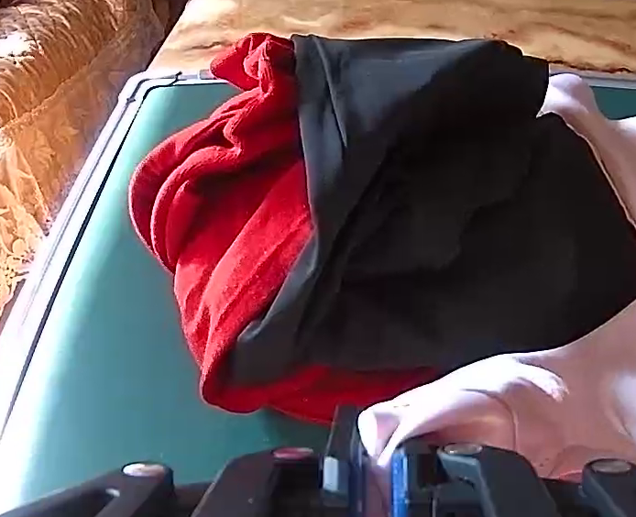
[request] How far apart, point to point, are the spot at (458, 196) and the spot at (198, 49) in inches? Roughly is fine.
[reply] 18 inches
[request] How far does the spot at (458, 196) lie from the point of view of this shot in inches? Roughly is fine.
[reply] 12 inches
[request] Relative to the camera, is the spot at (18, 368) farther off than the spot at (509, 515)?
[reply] yes
